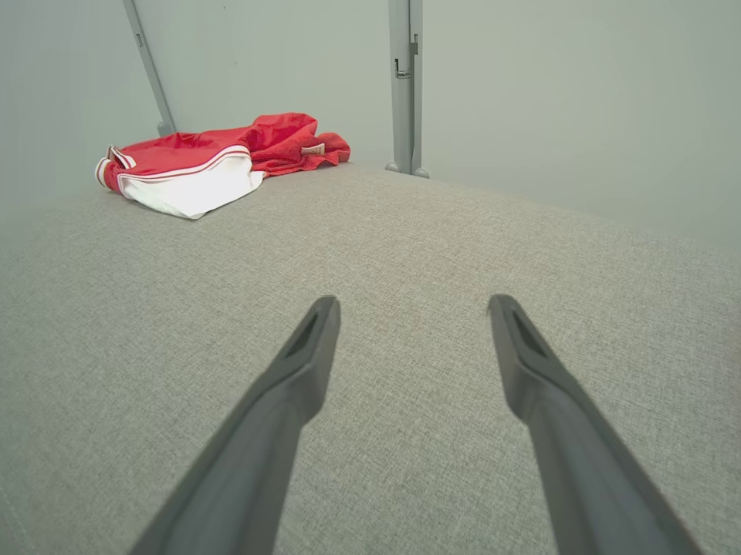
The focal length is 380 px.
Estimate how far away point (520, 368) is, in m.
0.08
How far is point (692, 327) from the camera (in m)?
0.24
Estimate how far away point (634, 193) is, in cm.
61.6
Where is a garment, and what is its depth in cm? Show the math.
Position in the image: (183, 172)
Opposite edges: (113, 190), (347, 143)
Span in the image = sqrt((347 - 113)^2 + (190 - 143)^2) = 239 px
Physical span ≈ 29.0 cm
Depth = focal length * physical span / span in the image = 380 * 29.0 / 239 = 46.1 cm
